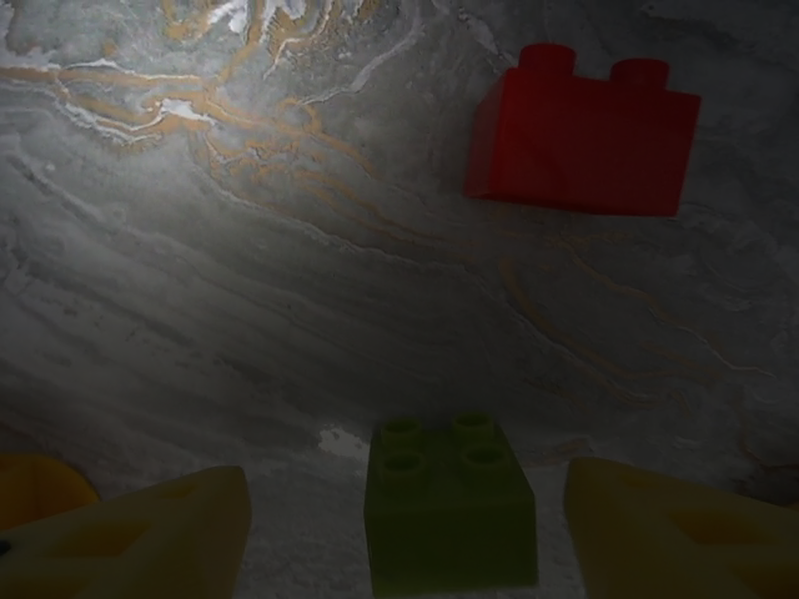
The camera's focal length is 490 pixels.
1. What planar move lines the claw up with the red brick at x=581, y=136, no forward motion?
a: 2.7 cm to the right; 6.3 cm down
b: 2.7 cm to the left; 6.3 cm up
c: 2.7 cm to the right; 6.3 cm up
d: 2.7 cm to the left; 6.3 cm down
c
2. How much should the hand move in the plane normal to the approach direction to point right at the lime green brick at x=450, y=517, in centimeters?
0.8 cm to the right; 0.1 cm down
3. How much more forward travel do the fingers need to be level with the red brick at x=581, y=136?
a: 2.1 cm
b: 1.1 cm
b
